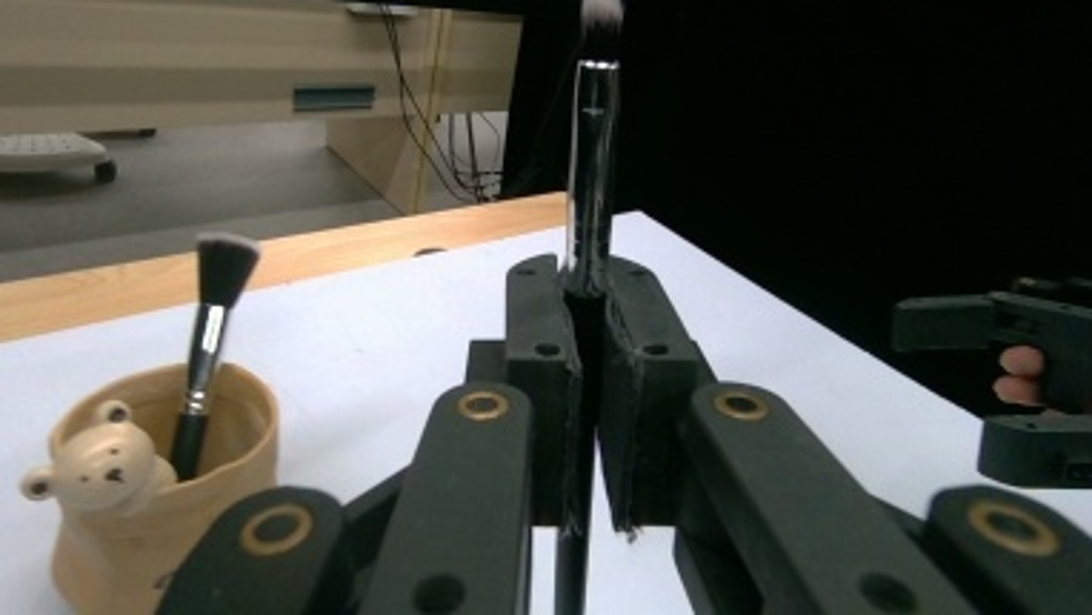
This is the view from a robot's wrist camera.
Prompt: If you measured the thin dark brush at <227, 250> with a tape, what would you get along its longest side? I need it in centimeters. Answer in JSON.
Response: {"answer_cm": 3.0}

Prompt: Checking: how far is the thin dark brush at <227, 250> from my camera right now? I need it in centimeters. Answer in JSON.
Response: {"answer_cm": 26.0}

